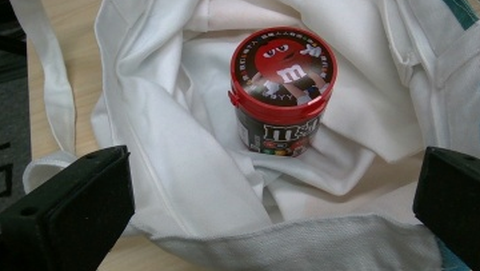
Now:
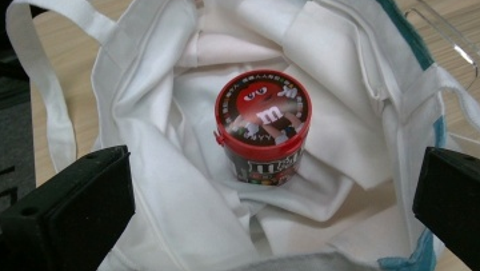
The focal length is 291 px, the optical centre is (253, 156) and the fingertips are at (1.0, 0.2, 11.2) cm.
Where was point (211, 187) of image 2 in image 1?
[223, 151]
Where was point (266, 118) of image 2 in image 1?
[288, 77]
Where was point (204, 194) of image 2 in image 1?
[215, 157]
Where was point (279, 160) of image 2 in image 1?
[298, 125]
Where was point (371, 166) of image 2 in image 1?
[394, 139]
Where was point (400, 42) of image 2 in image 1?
[436, 1]
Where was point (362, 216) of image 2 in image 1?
[379, 193]
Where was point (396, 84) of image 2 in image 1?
[429, 48]
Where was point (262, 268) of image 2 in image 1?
[286, 232]
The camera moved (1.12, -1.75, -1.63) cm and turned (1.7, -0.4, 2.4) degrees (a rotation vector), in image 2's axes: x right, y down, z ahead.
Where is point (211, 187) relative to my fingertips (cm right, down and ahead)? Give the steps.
In image 1: (223, 151)
Lens distortion: small
Without the rotation = (223, 151) rotated by (-1.7, 0.4, -2.4) degrees = (225, 161)
Parallax in y = 161 - 187 = -26 px
Pixels from centre = 161 - 156 = 5 px
Depth = (focal length * move down - pixels from centre * move ahead) / parallax = (291 * (-1.75) - 5 * (-1.63)) / (-26) = (-509.25 - (-8.15)) / (-26) = -501.1 / (-26) = 19.3 cm
Right of the camera = (x - centre x) * depth / focal length = (211 - 253) * 19.3 / 291 = -2.8 cm
Down from the camera = (y - centre y) * depth / focal length = (187 - 156) * 19.3 / 291 = 2.1 cm
Offset = (right, down, depth) - fingertips = (-2.8, 2.1, 19.3) - (1.0, 0.2, 11.2) = (-3.8, 1.9, 8.1) cm
Between the fingers? no
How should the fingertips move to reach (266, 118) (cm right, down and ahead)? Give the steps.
In image 1: (288, 77)
Lens distortion: small
Without the rotation = (288, 77) rotated by (-1.7, 0.4, -2.4) degrees = (287, 85)
Parallax in y = 85 - 118 = -33 px
Pixels from centre = 85 - 156 = -71 px
Depth = (focal length * move down - pixels from centre * move ahead) / parallax = (291 * (-1.75) - (-71) * (-1.63)) / (-33) = (-509.25 - 115.73) / (-33) = -624.98 / (-33) = 18.9 cm
Right of the camera = (x - centre x) * depth / focal length = (266 - 253) * 18.9 / 291 = 0.8 cm
Down from the camera = (y - centre y) * depth / focal length = (118 - 156) * 18.9 / 291 = -2.5 cm
Offset = (right, down, depth) - fingertips = (0.8, -2.5, 18.9) - (1.0, 0.2, 11.2) = (-0.2, -2.7, 7.7) cm
Between the fingers? no
